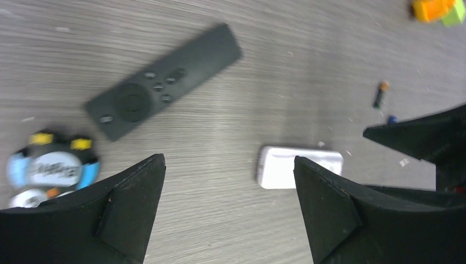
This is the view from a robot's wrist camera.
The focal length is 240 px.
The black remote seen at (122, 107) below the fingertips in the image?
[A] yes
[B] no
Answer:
[B] no
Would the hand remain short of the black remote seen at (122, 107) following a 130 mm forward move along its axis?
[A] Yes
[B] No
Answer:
[B] No
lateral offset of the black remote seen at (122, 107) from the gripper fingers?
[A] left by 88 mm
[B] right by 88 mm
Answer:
[A] left by 88 mm
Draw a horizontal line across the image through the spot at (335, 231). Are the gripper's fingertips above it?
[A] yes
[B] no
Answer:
[A] yes
